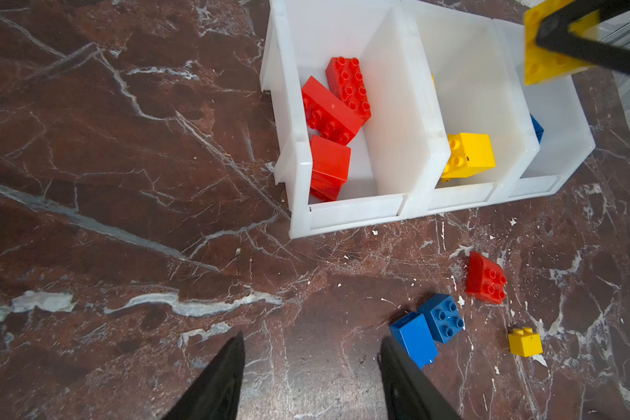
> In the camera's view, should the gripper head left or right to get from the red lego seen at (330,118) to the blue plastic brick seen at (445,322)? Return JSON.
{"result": "right"}
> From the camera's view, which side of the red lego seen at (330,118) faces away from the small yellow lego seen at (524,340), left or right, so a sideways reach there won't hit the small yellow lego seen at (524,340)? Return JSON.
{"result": "left"}
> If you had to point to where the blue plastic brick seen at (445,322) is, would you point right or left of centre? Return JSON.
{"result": "right"}
